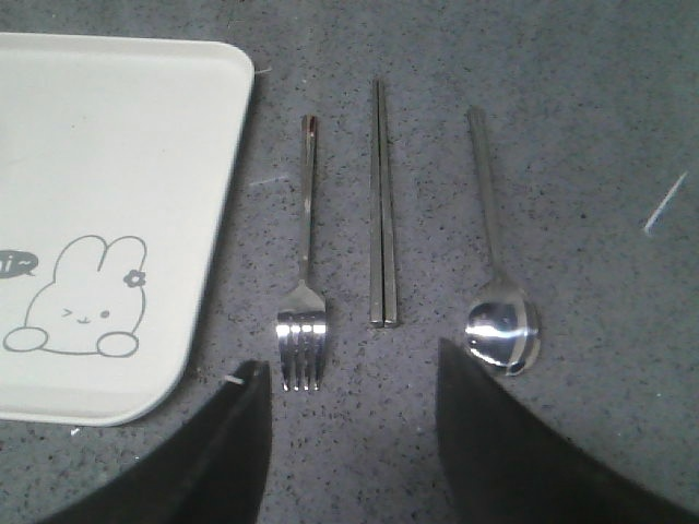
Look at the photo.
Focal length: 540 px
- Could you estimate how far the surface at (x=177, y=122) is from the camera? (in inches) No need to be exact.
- 14 inches or so.
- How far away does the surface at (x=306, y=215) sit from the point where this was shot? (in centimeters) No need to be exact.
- About 31 centimeters.
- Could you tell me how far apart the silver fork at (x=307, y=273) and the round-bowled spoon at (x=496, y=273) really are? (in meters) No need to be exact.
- Around 0.10 meters.
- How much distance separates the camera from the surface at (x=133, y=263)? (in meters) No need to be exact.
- The depth is 0.29 meters.
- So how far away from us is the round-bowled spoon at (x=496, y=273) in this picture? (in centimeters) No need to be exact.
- Roughly 29 centimeters from the viewpoint.
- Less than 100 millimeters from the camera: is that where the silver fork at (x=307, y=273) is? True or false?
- false
